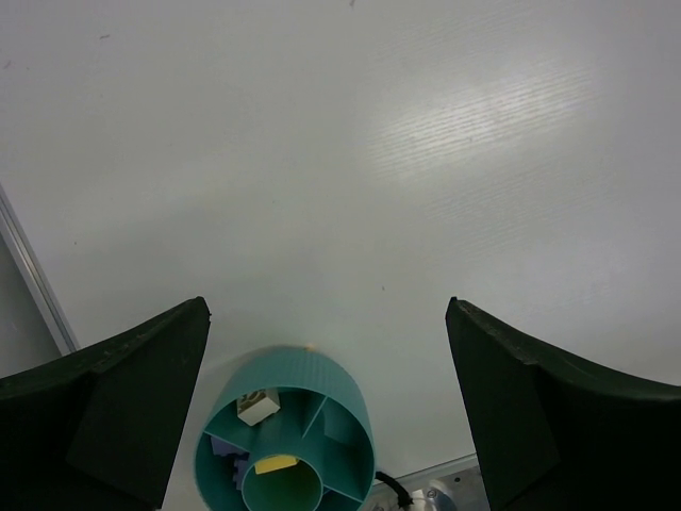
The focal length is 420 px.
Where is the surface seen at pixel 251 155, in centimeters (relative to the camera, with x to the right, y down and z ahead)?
(-8.5, -9.2, 38.1)

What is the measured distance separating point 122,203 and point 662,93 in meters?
0.511

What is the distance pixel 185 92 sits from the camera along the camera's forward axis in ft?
1.206

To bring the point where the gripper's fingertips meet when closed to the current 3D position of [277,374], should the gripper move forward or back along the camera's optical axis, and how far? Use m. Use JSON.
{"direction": "forward", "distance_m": 0.191}

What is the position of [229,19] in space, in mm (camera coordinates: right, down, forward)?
(-100, -205, 358)

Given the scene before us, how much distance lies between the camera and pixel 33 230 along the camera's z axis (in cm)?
38.4

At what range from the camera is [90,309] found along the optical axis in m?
0.400

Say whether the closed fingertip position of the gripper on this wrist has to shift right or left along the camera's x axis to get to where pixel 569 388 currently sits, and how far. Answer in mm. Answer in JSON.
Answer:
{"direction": "right", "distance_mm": 44}

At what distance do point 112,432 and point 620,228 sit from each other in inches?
18.02

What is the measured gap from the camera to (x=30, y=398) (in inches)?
2.60

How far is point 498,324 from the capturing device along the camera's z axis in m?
0.113

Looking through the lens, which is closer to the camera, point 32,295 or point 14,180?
point 14,180

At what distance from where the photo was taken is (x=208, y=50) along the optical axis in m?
0.362

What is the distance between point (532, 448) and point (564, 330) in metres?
0.392

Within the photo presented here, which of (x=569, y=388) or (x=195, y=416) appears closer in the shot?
(x=569, y=388)

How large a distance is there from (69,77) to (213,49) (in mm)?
128

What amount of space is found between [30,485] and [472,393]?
10.3 centimetres

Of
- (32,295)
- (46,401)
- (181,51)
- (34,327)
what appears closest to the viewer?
(46,401)

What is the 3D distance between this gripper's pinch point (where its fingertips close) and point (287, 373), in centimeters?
21.2

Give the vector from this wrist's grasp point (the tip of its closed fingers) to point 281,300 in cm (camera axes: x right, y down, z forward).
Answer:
(-5.5, 2.5, 25.8)

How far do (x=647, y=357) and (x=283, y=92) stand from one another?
1.493 feet

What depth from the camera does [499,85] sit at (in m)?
0.377

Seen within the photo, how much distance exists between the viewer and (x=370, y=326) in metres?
0.416

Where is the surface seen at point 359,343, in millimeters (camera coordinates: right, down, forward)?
(15, 87, 419)

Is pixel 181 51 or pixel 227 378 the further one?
pixel 227 378

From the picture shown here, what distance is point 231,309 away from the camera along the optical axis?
0.407 m

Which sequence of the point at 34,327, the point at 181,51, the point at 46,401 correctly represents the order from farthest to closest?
the point at 34,327 → the point at 181,51 → the point at 46,401
